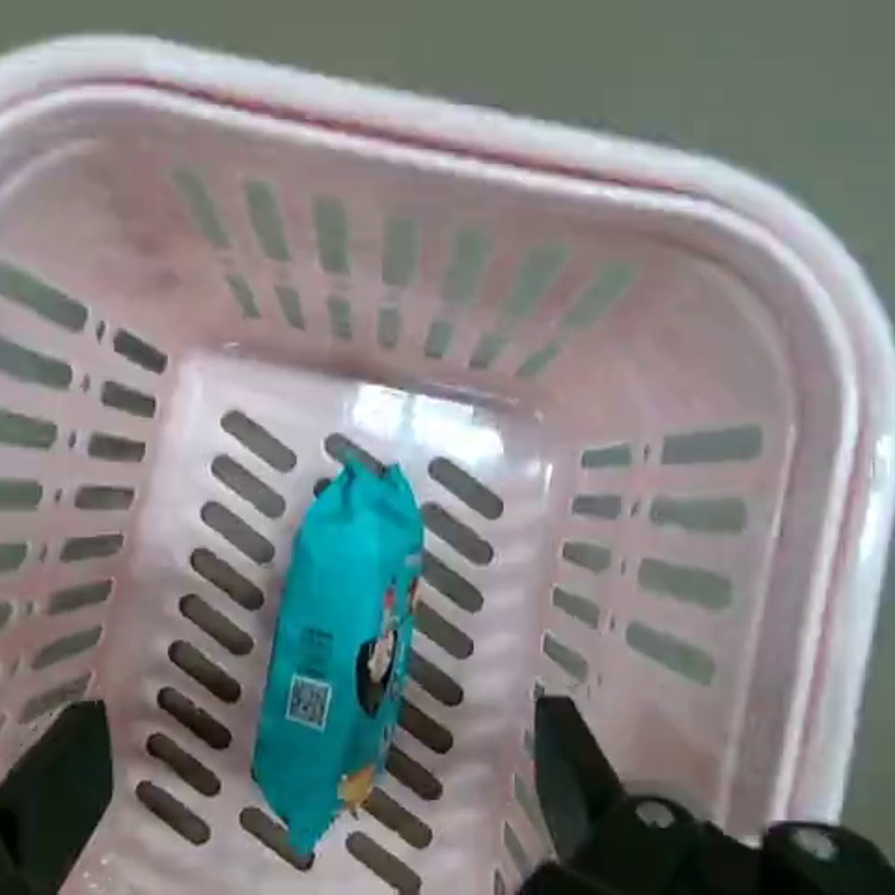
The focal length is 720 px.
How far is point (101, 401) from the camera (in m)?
0.220
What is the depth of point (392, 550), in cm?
23.7
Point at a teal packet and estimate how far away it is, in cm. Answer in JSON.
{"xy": [347, 614], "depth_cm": 22.7}
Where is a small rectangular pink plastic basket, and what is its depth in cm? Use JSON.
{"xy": [151, 278], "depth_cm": 21.6}
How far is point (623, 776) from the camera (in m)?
0.178
